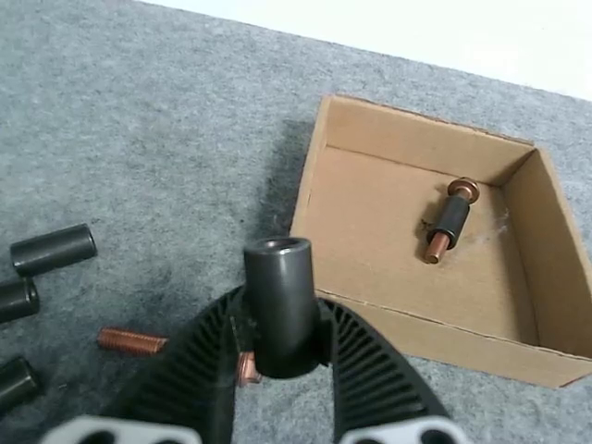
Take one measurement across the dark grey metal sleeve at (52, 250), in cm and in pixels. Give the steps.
True size ≈ 1.7 cm
Endpoints: (48, 234), (57, 267)
Apparent size = sqrt((57 - 48)^2 + (267 - 234)^2) = 34 px
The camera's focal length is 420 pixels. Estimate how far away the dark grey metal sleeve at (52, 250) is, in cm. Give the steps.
Distance from the camera = focal length * true size / apparent size = 420 * 1.7 / 34 = 21.0 cm
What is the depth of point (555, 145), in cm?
36.7
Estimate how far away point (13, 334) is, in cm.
18.1
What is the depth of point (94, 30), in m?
0.35
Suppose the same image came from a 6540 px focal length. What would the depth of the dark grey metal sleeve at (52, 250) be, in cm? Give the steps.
Distance from the camera = focal length * true size / apparent size = 6540 * 1.7 / 34 = 327.0 cm
